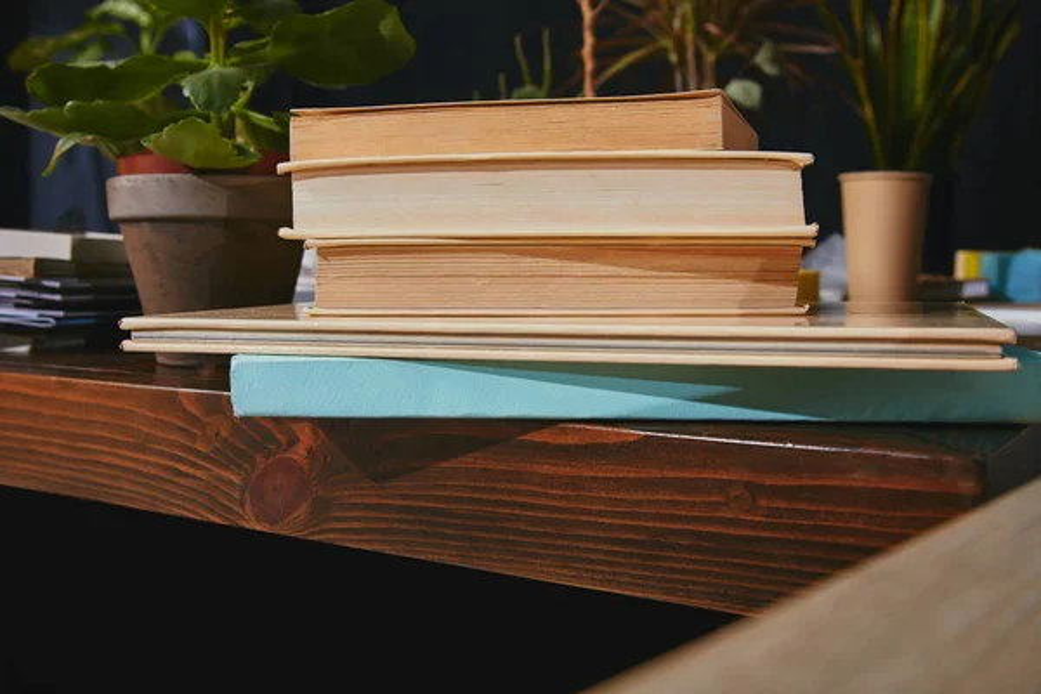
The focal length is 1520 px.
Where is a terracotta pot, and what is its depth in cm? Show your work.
Location: (205, 242)
Opposite edges: (110, 216), (299, 261)
Size in pixels = √((299 - 110)² + (261 - 216)²) = 194 px
Actual size ≈ 10.1 cm
Distance = focal length × actual size / size in pixels = 1520 × 10.1 / 194 = 79.1 cm
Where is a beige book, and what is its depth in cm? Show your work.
Location: (682, 325)
Opposite edges: (120, 325), (1008, 332)
Size in pixels = √((1008 - 120)² + (332 - 325)²) = 888 px
Actual size ≈ 32.2 cm
Distance = focal length × actual size / size in pixels = 1520 × 32.2 / 888 = 55.1 cm
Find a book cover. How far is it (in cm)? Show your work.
Location: (523, 125)
Opposite edges: (290, 132), (745, 122)
Size in pixels = √((745 - 290)² + (132 - 122)²) = 455 px
Actual size ≈ 17.6 cm
Distance = focal length × actual size / size in pixels = 1520 × 17.6 / 455 = 58.8 cm
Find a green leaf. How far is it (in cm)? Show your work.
Location: (108, 80)
Opposite edges: (28, 87), (203, 66)
Size in pixels = √((203 - 28)² + (87 - 66)²) = 176 px
Actual size ≈ 9.2 cm
Distance = focal length × actual size / size in pixels = 1520 × 9.2 / 176 = 79.5 cm
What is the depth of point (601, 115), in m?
0.583
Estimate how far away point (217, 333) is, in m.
0.601
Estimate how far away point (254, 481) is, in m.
0.625
